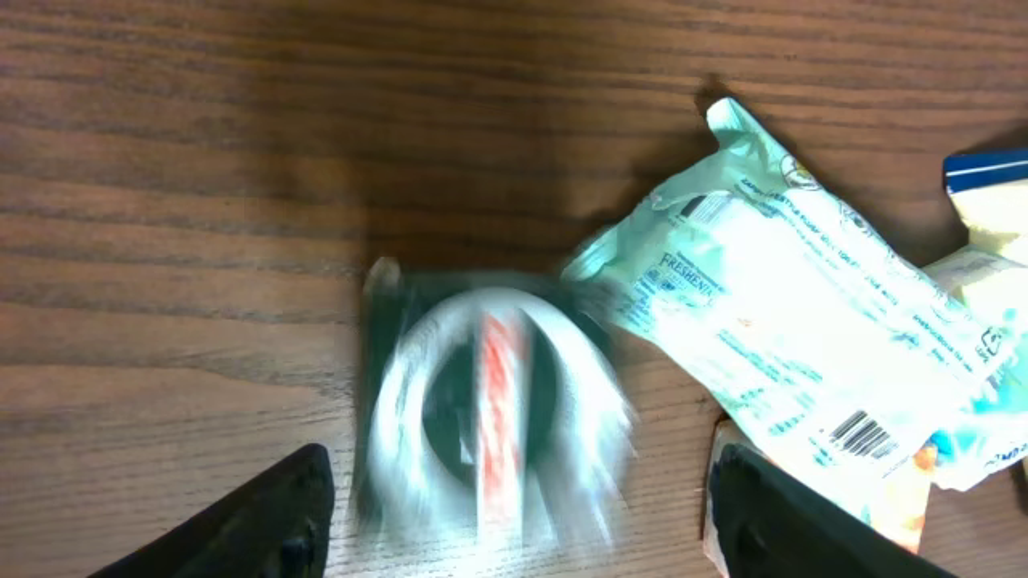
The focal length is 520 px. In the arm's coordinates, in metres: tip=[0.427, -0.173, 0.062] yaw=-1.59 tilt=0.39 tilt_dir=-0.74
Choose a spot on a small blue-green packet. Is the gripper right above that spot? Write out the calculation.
Small blue-green packet: at (837, 352)
Where the gripper would land: (475, 398)
Gap right in the picture ≈ 0.102 m
Gap up in the picture ≈ 0.008 m
Picture right, in the arm's axes = (cos(yaw), sin(yaw)) = (cos(-1.59), sin(-1.59)) = (-0.019, -1.000)
Picture up, in the arm's axes = (-sin(yaw), cos(yaw)) = (1.000, -0.019)
Move = gap right × picture right + gap up × picture up = 0.102 × (-0.019, -1.000) + 0.008 × (1.000, -0.019) = (0.006, -0.102) m
New position = tip + move = (0.427, -0.173) + (0.006, -0.102) = (0.433, -0.275) m
Distance to move = √(0.006² + (-0.102)²) = 0.102 m
Lined up (within 0.02 m)? 0.102 ≥ 0.02, so no
